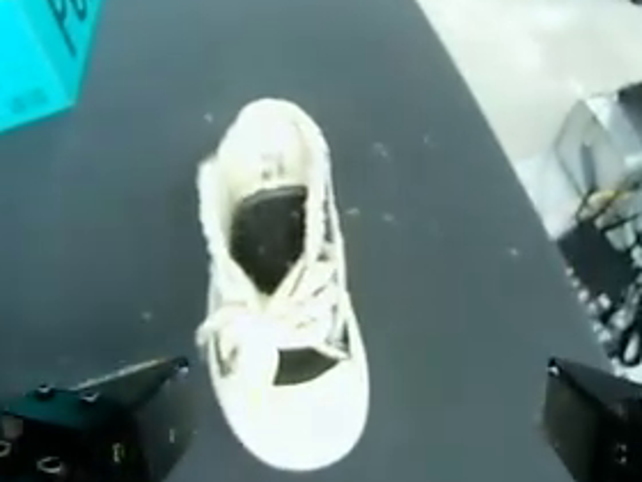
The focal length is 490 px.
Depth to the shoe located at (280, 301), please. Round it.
Estimated at 26 cm.
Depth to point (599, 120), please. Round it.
Estimated at 96 cm.
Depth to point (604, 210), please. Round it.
Estimated at 101 cm.
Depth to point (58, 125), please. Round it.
Estimated at 45 cm.
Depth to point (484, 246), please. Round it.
Estimated at 36 cm.
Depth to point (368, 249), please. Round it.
Estimated at 36 cm.
